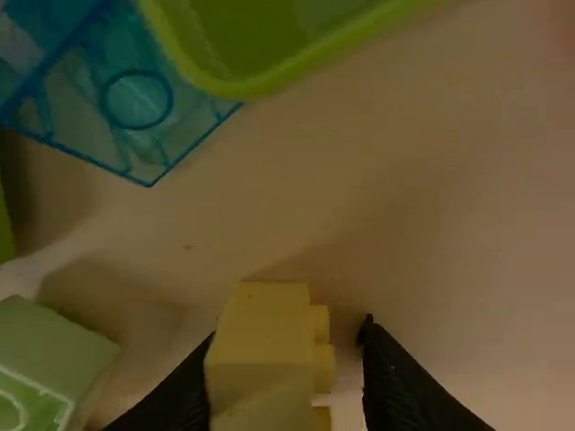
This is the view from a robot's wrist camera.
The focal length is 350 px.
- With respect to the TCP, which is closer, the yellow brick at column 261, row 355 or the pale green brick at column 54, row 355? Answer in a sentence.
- Relative to the fingertips, the closer of the yellow brick at column 261, row 355 and the pale green brick at column 54, row 355 is the yellow brick.
